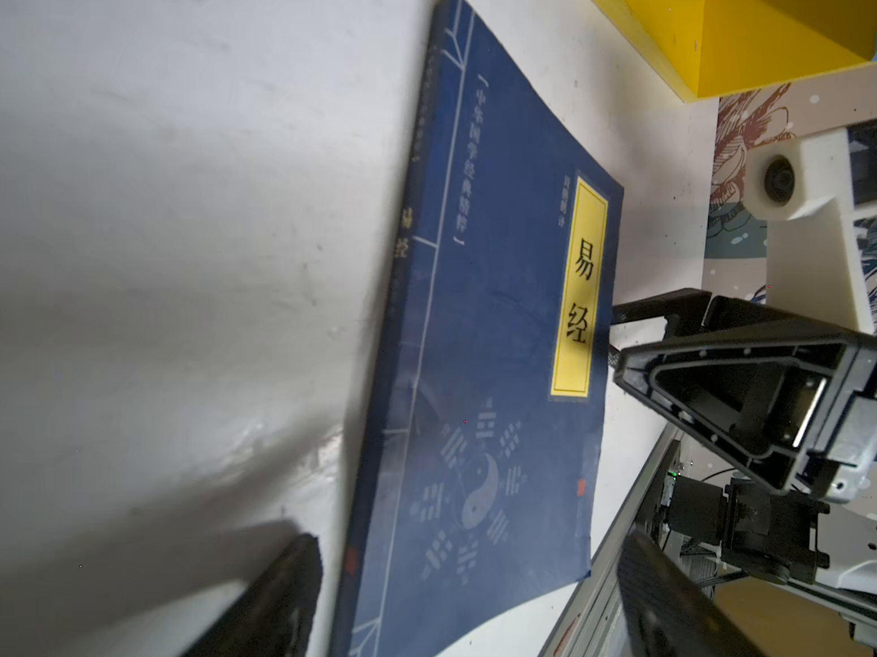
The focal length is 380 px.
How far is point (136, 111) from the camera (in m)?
0.061
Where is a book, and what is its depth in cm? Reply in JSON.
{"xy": [484, 418], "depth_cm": 13.3}
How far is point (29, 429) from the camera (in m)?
0.057
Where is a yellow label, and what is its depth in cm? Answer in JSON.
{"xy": [571, 376], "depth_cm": 18.0}
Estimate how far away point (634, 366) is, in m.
0.160
